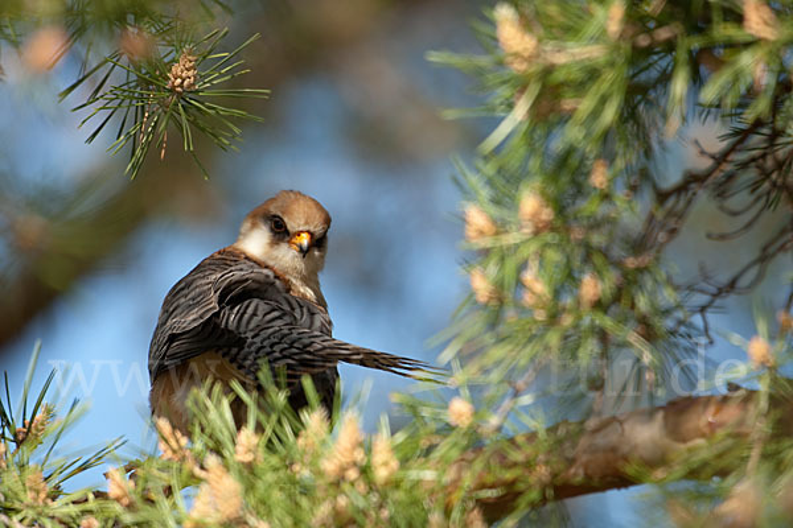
What gripper opening do I need for the conifer sprig at (168, 98)?
4.1 inches.
closest to cam between the conifer sprig at (168, 98) and the falcon at (257, 314)?
The conifer sprig.
Width across the falcon at (257, 314), please.
5.2 inches.
